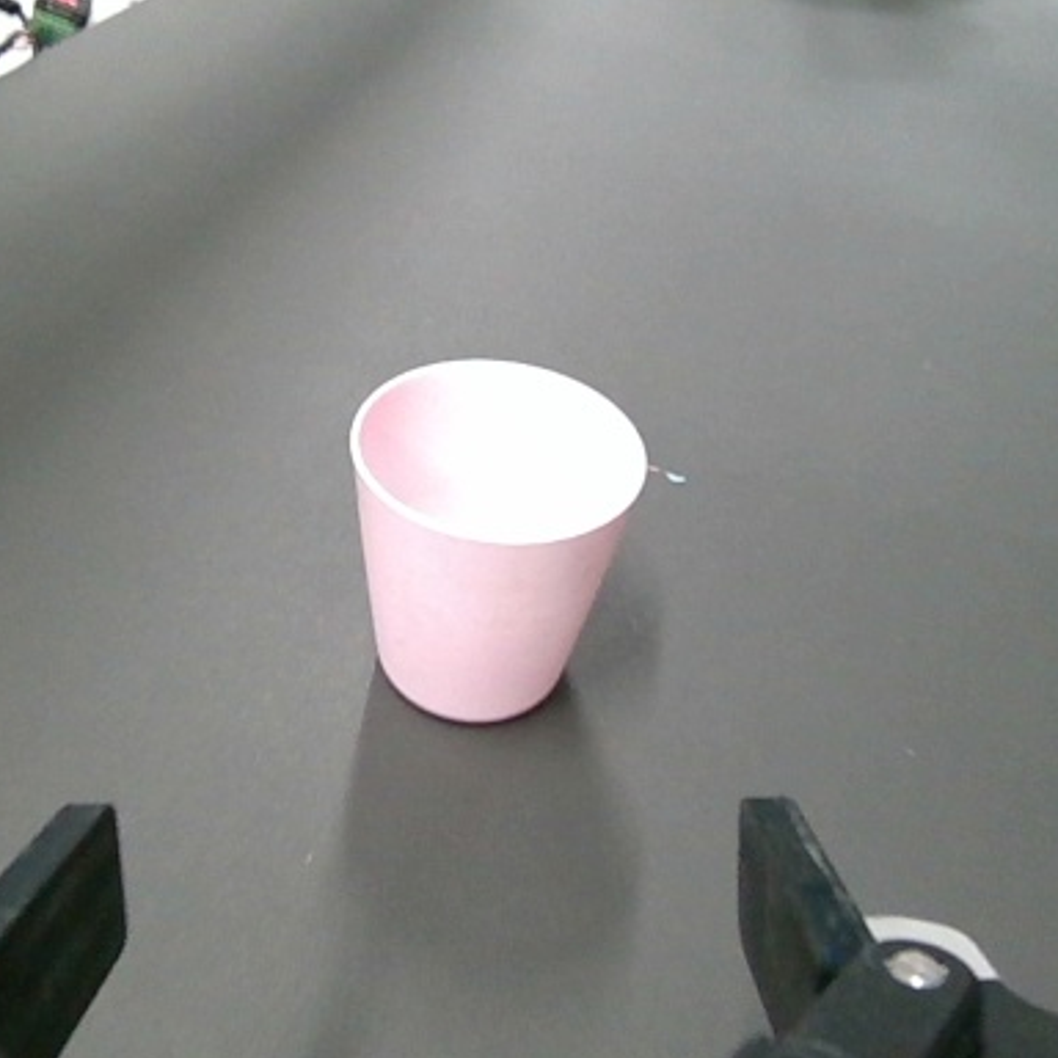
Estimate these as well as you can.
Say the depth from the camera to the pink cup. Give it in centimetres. 32
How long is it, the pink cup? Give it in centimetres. 10
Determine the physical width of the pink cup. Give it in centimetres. 7
